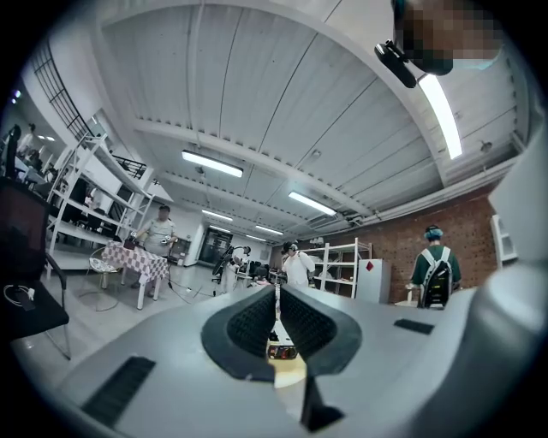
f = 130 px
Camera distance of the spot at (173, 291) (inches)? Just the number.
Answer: 82.4
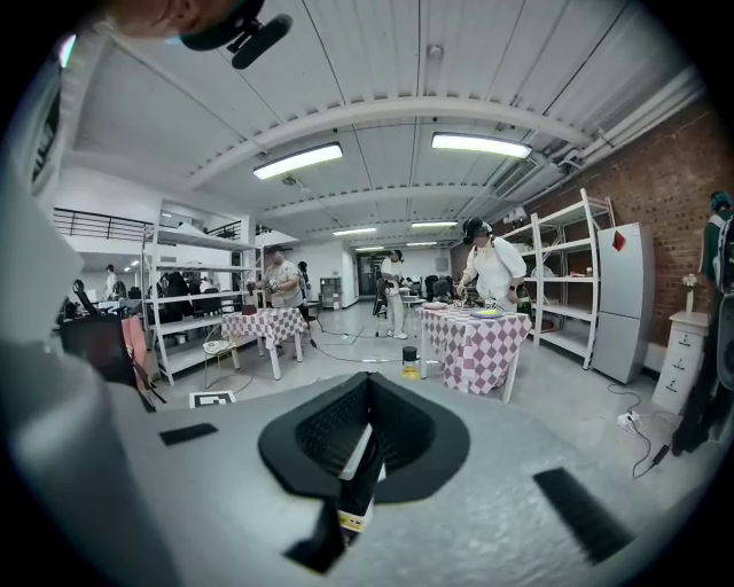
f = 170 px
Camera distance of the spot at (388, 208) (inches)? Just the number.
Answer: 155.5
